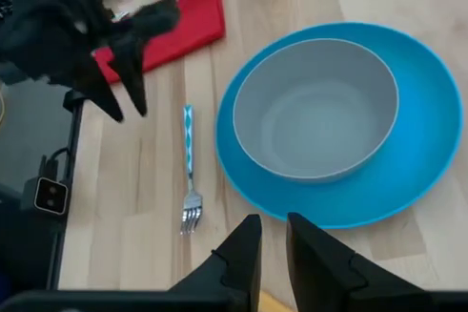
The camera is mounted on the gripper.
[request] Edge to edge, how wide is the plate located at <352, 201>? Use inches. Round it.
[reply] About 10 inches.
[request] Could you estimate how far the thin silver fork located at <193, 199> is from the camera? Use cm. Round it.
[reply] I'd estimate 37 centimeters.
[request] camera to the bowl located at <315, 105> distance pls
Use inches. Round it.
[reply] Roughly 14 inches from the viewpoint.
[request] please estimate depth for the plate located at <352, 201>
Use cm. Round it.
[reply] Its depth is about 30 centimeters.
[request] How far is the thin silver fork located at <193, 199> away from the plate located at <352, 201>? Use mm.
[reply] Looks like 177 millimeters.
